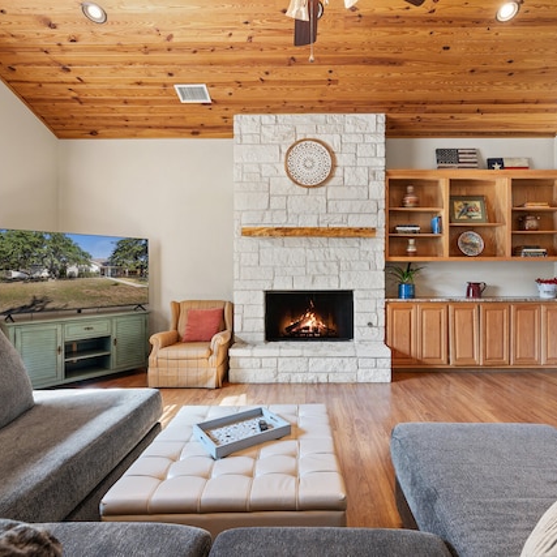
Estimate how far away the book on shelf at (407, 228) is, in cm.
417.2
